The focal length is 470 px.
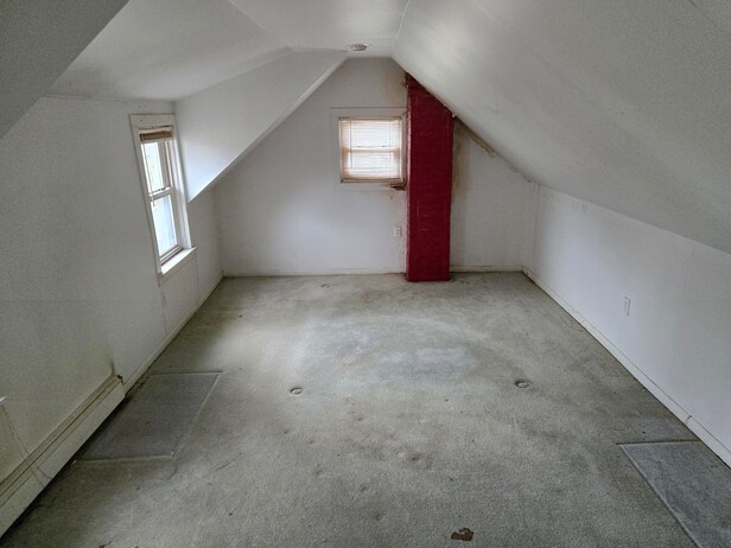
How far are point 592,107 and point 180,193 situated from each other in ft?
11.3

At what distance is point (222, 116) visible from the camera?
400 centimetres

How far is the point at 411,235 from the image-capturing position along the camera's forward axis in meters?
4.88

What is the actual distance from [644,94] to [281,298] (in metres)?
3.75

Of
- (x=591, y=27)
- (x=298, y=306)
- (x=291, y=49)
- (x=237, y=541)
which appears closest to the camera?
(x=591, y=27)

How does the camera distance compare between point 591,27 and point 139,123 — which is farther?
point 139,123

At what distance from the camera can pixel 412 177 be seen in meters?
4.71

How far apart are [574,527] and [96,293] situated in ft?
8.93

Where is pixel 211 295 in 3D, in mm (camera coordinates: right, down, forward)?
(-1545, 220, 4729)

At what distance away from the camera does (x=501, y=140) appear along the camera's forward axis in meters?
3.85

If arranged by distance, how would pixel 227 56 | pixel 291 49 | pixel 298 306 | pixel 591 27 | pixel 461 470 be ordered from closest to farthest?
pixel 591 27, pixel 461 470, pixel 227 56, pixel 291 49, pixel 298 306

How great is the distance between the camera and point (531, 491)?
215cm

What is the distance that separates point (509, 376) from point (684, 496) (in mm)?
1179

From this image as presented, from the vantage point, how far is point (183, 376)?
3.23 meters

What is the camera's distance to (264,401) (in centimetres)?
291

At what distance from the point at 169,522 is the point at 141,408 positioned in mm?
1004

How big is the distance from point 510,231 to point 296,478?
3774 millimetres

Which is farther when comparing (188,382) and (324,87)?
(324,87)

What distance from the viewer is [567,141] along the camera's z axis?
2.42m

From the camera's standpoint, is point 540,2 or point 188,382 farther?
point 188,382

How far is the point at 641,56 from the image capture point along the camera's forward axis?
113 centimetres

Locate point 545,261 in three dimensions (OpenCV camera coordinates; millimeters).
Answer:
(1811, -126, 4696)

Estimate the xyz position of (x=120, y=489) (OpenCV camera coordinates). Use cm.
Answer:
(-116, 102, 223)
